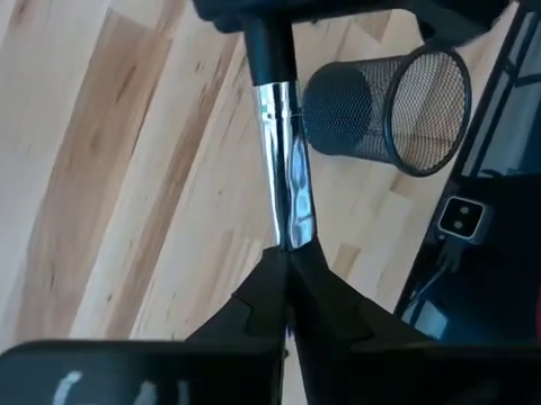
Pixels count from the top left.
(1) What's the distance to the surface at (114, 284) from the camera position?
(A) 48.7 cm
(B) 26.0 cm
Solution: B
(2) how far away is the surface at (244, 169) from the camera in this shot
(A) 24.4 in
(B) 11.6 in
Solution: B
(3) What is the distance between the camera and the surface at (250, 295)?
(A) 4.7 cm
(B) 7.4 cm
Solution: B
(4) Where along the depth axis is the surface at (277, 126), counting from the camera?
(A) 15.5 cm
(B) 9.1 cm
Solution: B
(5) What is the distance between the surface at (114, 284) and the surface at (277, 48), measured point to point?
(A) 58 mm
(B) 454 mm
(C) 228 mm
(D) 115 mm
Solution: C
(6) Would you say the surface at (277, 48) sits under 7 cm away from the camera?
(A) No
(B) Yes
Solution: A
